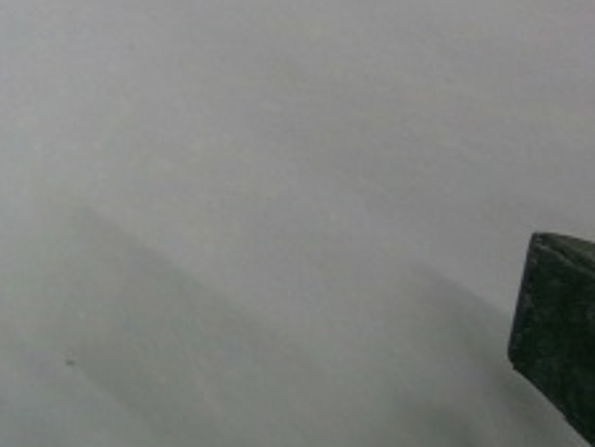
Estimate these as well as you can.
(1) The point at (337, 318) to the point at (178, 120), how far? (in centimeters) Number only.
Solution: 5.4
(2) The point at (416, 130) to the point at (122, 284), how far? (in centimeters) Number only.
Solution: 6.8
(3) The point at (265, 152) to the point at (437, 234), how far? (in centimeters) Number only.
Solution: 3.8
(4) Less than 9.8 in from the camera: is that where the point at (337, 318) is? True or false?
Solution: True
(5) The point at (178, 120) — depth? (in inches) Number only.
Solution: 4.9
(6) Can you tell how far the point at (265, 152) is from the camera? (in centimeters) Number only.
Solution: 12.2
